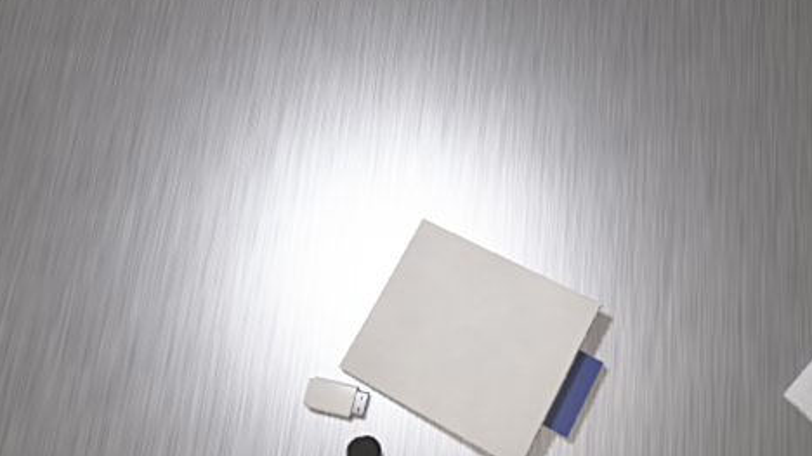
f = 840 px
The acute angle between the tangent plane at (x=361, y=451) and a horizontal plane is 0°.
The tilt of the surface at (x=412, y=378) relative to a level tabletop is 8°.
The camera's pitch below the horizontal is 76°.
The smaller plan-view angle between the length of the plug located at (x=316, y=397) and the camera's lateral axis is 15°.
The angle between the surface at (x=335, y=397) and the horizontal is 0°.
